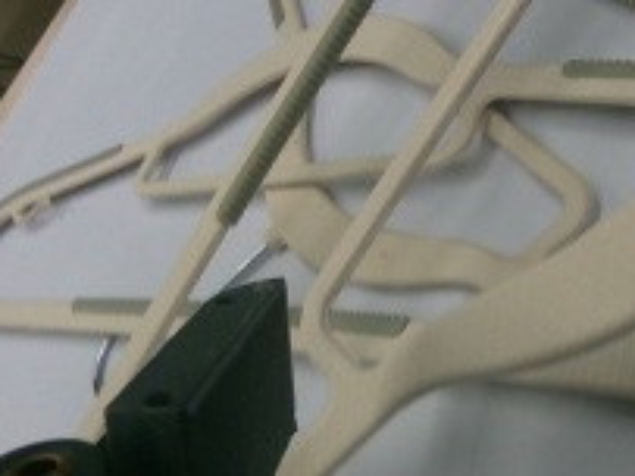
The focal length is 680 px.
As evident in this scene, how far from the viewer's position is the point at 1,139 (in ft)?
1.42

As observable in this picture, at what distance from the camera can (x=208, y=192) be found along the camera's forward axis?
0.857 ft

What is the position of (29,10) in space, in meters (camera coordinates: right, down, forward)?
(-0.610, -0.492, 1.657)

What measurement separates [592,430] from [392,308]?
0.07 meters

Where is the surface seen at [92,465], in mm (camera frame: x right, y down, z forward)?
(-21, 22, 69)

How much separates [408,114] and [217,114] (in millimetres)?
96

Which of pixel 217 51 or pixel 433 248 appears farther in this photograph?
pixel 217 51

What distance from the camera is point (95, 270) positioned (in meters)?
0.29

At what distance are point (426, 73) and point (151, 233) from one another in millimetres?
123

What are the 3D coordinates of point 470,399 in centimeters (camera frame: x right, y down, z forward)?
(3.5, 3.6, 14.8)

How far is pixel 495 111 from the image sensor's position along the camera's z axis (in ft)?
0.62

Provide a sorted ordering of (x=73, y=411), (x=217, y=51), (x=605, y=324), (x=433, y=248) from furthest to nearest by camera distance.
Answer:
(x=217, y=51), (x=73, y=411), (x=433, y=248), (x=605, y=324)

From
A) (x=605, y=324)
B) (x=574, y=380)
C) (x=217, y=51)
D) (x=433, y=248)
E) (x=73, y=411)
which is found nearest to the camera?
(x=605, y=324)

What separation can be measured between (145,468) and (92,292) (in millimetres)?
218

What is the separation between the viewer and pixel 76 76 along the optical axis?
41.3cm

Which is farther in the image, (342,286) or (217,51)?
(217,51)

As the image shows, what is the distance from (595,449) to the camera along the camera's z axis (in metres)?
0.12

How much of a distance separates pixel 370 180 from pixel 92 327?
0.12m

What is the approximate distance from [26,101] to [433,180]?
32.4 centimetres

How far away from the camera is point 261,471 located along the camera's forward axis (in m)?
0.09

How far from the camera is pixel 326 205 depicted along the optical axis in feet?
0.70

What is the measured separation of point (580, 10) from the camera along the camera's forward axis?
0.19 metres
